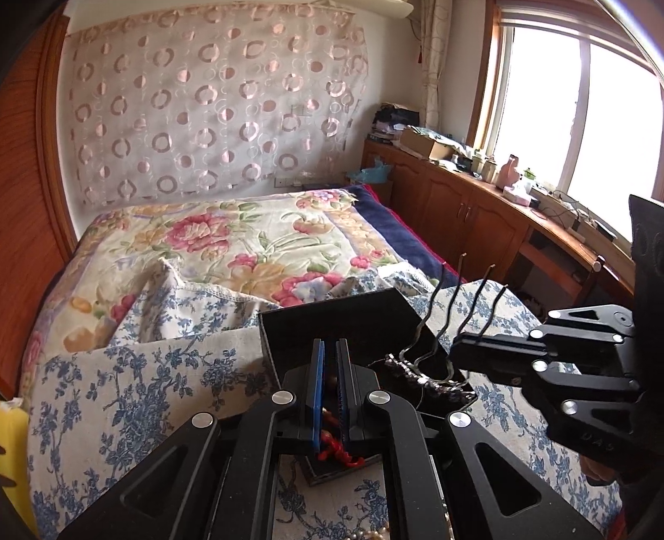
Input: depth of the spot at [261, 422]
Output: roughly 0.064 m
Input: What's the distance from my viewpoint to the spot at [479, 138]?
Output: roughly 1.500 m
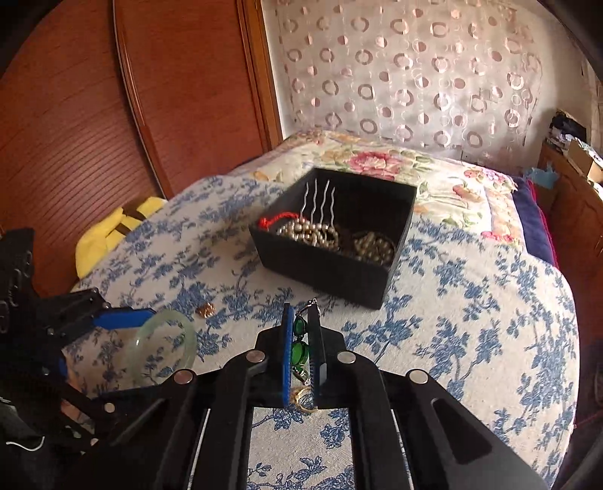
Input: depth of the spot at [279, 356]
Output: roughly 0.081 m
Input: What's the distance from my viewpoint to the spot at [331, 273]?
Output: roughly 0.182 m
